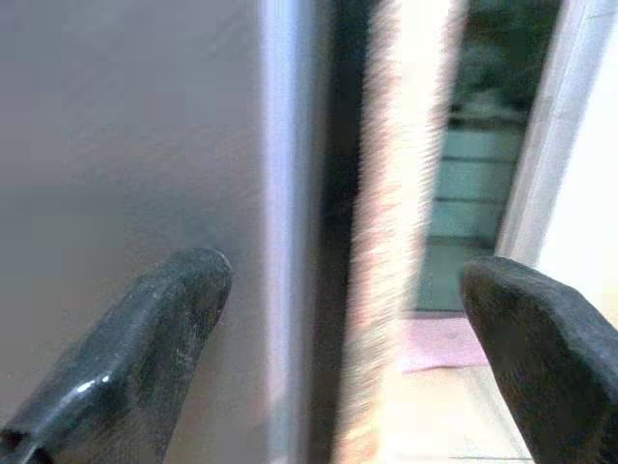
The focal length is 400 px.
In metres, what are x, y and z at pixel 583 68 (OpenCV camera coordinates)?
(0.647, -0.390, 0.939)

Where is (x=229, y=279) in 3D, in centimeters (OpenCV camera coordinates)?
(-2.2, 1.3, 10.5)

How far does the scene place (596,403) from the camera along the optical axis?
5.8 centimetres

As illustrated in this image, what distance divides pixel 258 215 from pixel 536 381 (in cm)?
6.9

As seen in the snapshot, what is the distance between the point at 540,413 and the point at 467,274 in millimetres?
32

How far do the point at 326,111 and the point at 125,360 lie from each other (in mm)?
69

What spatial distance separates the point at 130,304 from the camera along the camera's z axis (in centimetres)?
6.8

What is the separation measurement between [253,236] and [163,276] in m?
0.030

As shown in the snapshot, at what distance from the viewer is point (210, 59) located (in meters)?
0.086

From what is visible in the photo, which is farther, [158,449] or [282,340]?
[282,340]

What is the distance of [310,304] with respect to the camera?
0.372 ft

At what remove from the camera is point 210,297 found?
9.5 centimetres

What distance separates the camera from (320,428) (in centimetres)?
13.4

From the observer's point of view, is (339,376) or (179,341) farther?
(339,376)

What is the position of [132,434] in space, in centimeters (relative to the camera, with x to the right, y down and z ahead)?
(-2.8, 3.1, 6.1)

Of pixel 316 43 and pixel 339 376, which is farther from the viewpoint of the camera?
pixel 339 376

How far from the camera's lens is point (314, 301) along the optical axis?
0.113m

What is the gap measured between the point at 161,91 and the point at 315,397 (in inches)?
3.92

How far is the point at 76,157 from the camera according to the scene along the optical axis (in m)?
0.092

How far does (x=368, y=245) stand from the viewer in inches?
4.42

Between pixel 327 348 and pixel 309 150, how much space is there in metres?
0.060
